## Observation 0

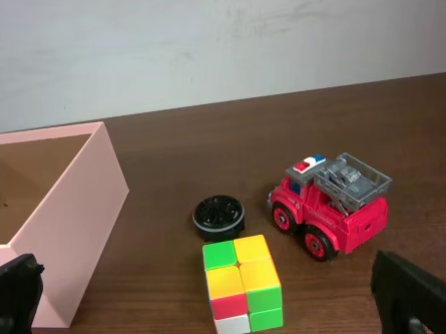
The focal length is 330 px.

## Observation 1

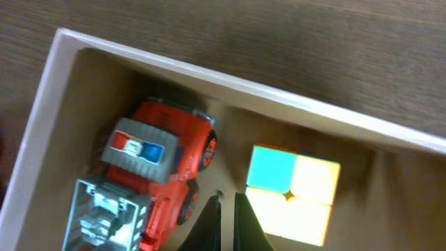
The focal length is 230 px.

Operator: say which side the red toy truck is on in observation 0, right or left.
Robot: right
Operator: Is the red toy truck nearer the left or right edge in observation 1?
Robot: left
